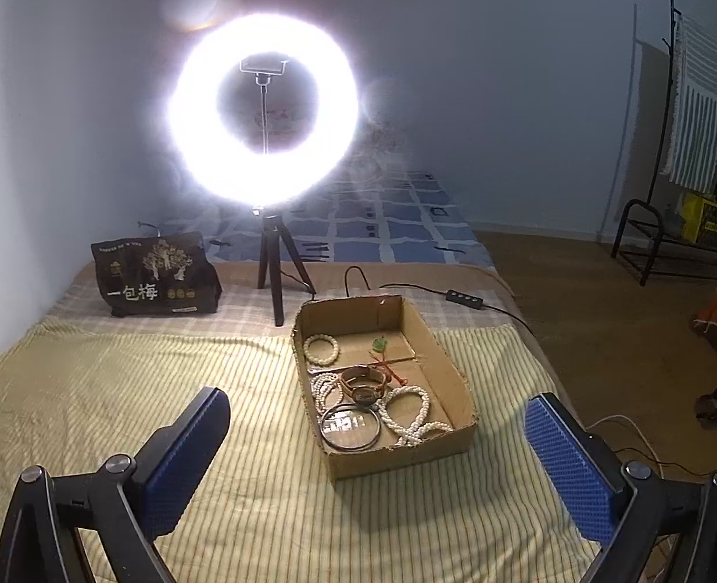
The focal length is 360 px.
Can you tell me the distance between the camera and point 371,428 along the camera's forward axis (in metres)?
0.398

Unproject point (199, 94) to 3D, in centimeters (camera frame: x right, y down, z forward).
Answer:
(-23.5, -28.3, 42.4)

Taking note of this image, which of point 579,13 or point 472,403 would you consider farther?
point 579,13

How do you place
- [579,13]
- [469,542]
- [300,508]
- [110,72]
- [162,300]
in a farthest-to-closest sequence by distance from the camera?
[579,13], [110,72], [162,300], [300,508], [469,542]

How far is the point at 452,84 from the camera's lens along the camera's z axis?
1.498 m

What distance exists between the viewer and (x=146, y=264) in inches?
21.57

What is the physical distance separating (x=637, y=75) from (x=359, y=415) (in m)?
2.327

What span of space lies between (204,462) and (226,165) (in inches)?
19.56

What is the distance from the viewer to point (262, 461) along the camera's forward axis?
0.359 m

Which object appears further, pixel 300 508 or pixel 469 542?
pixel 300 508

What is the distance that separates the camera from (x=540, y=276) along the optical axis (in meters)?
1.475

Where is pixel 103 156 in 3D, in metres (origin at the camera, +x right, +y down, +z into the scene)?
(-0.680, -0.350, 0.720)

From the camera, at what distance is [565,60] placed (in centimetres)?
135.8

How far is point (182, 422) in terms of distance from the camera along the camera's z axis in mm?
87

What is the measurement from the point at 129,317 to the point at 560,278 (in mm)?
1634

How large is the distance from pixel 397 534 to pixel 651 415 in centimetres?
95.0

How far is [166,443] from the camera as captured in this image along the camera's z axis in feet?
0.253

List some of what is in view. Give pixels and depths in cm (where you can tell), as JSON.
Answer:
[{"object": "brown bangle", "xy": [365, 382]}, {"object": "small bead bracelet", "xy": [321, 348]}, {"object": "black printed bag", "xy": [154, 277], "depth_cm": 56.0}, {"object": "dark ring-shaped bangle", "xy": [350, 426]}, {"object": "yellow striped bedspread", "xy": [140, 393], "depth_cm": 42.6}, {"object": "small tripod", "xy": [263, 114], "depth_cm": 46.6}]
